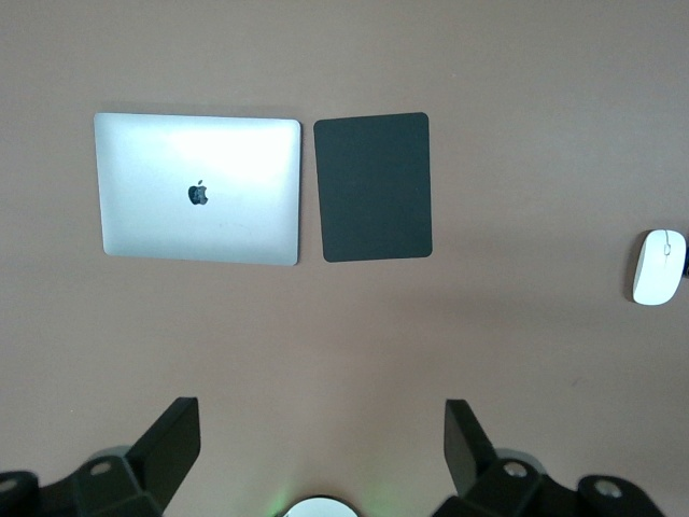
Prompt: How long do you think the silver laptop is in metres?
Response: 0.307 m

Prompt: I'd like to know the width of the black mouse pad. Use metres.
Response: 0.162 m

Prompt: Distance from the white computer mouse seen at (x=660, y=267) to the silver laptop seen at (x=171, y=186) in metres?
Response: 0.723 m

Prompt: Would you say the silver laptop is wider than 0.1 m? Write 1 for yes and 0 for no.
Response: 1

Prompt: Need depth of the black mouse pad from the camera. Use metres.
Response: 0.608 m

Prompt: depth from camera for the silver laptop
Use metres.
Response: 0.621 m

